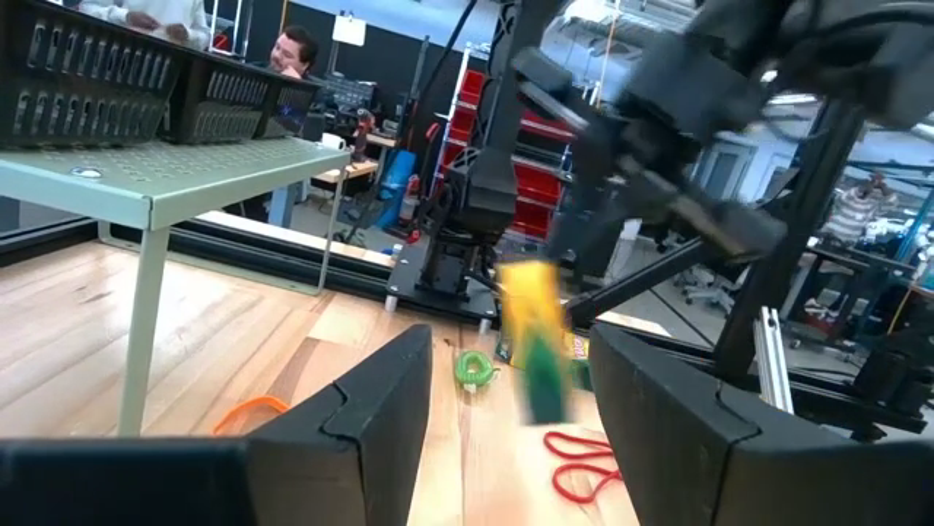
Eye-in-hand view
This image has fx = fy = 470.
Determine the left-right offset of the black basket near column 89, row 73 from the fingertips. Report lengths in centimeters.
16.3 cm left
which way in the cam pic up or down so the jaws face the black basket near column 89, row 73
up
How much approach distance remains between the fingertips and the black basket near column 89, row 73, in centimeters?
10.5 cm
